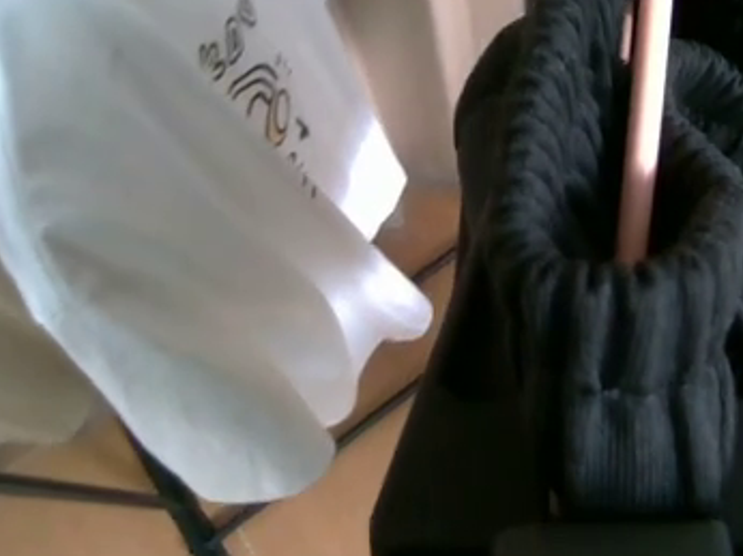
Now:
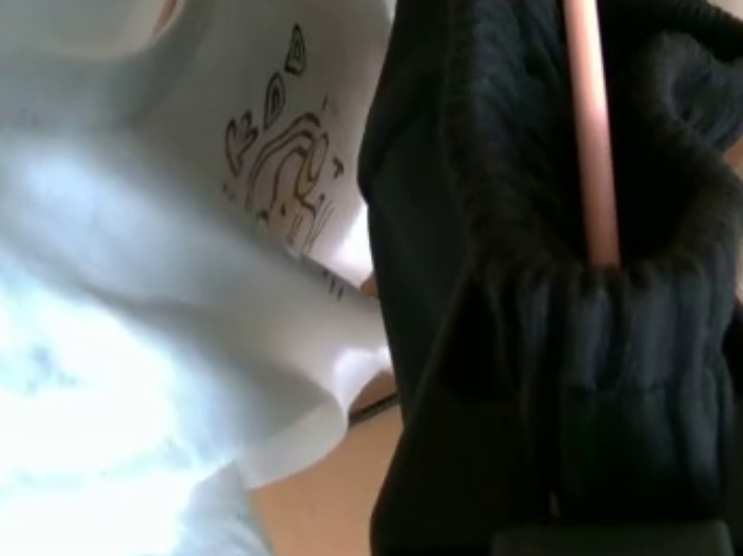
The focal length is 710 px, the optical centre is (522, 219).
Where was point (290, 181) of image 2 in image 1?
[261, 126]
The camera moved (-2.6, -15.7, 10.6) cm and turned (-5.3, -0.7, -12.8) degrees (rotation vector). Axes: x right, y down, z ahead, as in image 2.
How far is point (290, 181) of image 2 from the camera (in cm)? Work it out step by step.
Match in image 1: (261, 126)
Lens distortion: small
Corrected for the turn = (261, 126) rotated by (5.3, 0.7, 12.8) degrees = (300, 3)
Parallax in y = 3 - 181 = -178 px
Pixels from centre = 3 - 219 = -216 px
Depth = (focal length * move down - pixels from centre * move ahead) / parallax = (710 * (-15.7) - (-216) * 10.6) / (-178) = (-11147 - (-2289.6)) / (-178) = -8857.4 / (-178) = 49.8 cm
